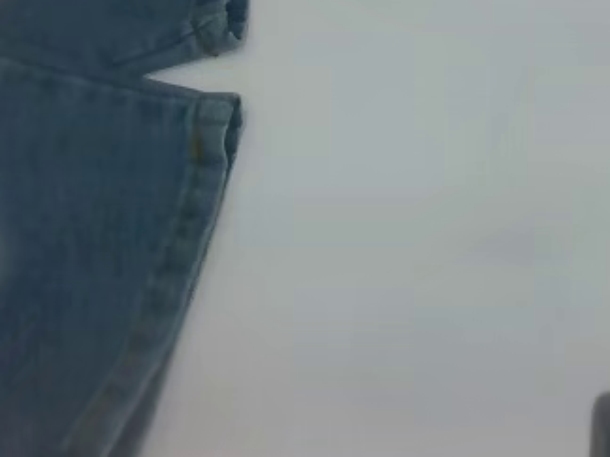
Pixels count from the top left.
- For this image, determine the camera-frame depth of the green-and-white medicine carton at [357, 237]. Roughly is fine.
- I can't spot any green-and-white medicine carton.
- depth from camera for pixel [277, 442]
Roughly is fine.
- Roughly 43 cm from the viewpoint.
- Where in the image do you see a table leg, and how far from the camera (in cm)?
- There isn't a table leg in this view.
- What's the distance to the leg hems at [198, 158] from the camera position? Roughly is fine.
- Looks like 49 cm.
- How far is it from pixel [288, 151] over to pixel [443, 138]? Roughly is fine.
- Just about 7 cm.
